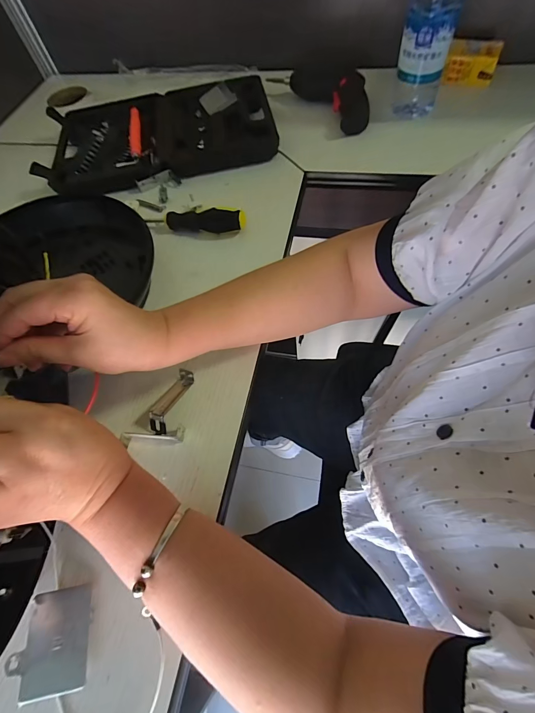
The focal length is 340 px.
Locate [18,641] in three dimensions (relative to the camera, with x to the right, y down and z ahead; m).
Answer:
(-0.178, 0.204, 0.241)

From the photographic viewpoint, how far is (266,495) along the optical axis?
0.96m

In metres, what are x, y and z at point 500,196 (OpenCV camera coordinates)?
(0.153, -0.105, 0.222)

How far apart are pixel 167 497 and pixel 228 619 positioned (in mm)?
85

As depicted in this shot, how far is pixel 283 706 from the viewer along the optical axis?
19.0cm

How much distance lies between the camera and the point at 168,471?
0.989ft

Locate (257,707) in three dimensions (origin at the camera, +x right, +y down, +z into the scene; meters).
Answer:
(-0.006, 0.200, 0.192)

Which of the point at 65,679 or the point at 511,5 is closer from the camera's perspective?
the point at 65,679

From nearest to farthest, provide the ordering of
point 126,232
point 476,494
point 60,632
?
1. point 476,494
2. point 60,632
3. point 126,232

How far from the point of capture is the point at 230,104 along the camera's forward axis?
545 millimetres

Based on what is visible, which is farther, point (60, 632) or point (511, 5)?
point (511, 5)

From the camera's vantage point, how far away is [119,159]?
504 millimetres

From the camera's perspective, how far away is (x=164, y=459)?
30.6 cm

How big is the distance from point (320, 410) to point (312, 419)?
0.02 m

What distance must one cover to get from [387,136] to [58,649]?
2.239ft

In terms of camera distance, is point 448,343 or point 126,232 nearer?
point 448,343

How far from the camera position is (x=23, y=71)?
675 millimetres

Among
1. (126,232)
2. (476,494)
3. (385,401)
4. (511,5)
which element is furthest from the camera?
(511,5)

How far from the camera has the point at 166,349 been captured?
26.1 centimetres

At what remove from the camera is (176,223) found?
0.44m

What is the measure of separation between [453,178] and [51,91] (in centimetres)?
83.5

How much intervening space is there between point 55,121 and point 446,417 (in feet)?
2.43

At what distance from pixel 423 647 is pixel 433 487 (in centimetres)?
8.9
